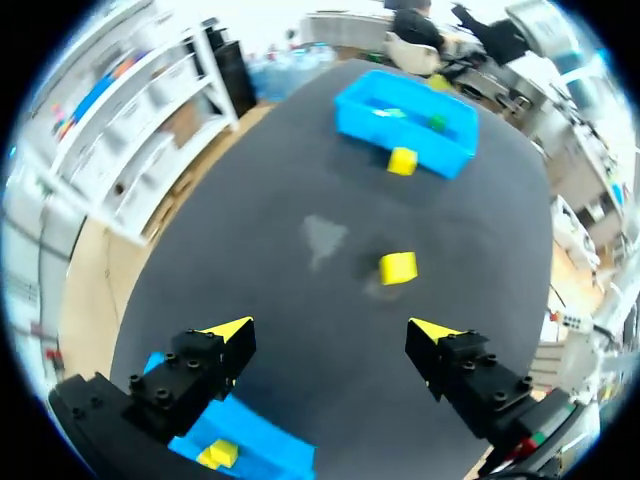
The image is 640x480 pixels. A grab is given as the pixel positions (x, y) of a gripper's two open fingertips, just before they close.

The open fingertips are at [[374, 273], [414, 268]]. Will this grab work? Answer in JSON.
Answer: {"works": true}

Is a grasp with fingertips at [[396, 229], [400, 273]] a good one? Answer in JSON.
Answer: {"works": false, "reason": "finger_hits_object"}

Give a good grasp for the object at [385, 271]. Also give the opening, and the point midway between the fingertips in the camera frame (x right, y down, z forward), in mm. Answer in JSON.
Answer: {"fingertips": [[383, 244], [406, 297]], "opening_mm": 73, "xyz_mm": [81, 32, 250]}

